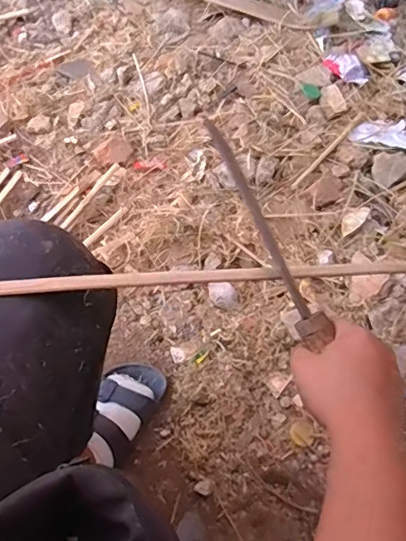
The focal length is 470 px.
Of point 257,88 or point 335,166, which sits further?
point 257,88

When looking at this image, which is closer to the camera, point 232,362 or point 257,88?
point 232,362

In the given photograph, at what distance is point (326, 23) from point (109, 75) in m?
0.531

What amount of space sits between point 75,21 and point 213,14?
34.8 cm

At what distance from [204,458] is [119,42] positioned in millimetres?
960

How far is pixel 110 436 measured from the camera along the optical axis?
27.44 inches

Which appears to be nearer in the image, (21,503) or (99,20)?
(21,503)

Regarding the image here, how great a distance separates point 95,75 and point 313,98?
50.7 centimetres

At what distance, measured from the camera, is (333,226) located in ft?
2.965

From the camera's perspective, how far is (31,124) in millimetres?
1043

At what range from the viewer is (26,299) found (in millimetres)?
407

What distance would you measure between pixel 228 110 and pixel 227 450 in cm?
69.9

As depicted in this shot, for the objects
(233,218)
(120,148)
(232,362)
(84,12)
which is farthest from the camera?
(84,12)

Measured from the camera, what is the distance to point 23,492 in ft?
0.984

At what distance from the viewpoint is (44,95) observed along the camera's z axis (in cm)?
107.5

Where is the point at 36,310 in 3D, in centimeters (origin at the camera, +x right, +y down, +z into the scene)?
(-14.3, 3.5, 40.8)

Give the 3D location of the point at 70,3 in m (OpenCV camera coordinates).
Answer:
(-0.335, -0.673, 1.187)

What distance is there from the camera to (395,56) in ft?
3.649

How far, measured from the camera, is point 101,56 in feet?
3.716

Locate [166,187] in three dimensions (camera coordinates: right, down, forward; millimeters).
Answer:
(-74, -166, 953)

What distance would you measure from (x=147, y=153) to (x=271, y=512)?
27.82 inches

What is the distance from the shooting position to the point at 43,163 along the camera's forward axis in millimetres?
1019

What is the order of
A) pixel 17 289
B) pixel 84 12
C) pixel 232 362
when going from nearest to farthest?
pixel 17 289, pixel 232 362, pixel 84 12
